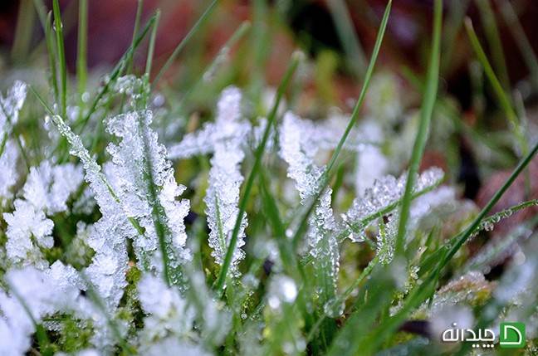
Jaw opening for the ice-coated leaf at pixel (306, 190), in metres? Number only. 0.007
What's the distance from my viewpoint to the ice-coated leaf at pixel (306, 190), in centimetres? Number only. 18.9
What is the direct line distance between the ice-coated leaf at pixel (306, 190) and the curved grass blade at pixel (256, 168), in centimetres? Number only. 2.0
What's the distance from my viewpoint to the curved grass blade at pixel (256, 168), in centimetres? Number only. 17.2
